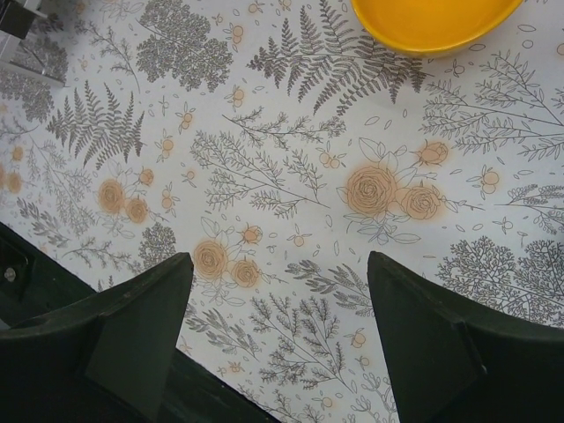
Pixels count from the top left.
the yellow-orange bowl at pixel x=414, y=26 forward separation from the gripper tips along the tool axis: 194 mm
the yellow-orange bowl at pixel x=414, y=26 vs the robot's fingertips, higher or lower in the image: Higher
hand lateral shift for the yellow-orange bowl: Right by 100 mm
